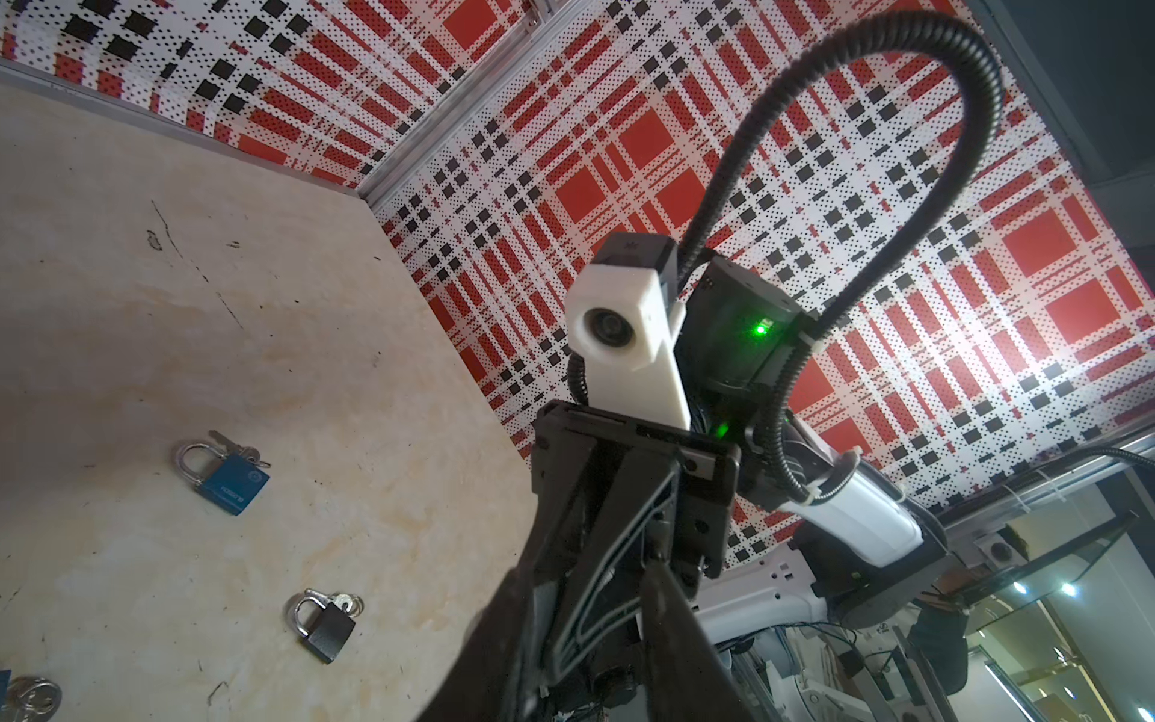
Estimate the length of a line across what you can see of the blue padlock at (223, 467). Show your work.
True size ≈ 6.2 cm
Edges: (193, 443), (255, 494)
Apparent size = √((255 - 193)² + (494 - 443)²) = 80 px
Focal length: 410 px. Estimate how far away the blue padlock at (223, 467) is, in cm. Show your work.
Depth = focal length · true size / apparent size = 410 · 6.2 / 80 = 31.8 cm
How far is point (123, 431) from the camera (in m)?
0.295
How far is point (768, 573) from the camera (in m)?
0.431
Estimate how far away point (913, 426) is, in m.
0.663
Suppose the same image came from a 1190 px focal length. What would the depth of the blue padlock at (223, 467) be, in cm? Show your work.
Depth = focal length · true size / apparent size = 1190 · 6.2 / 80 = 92.2 cm
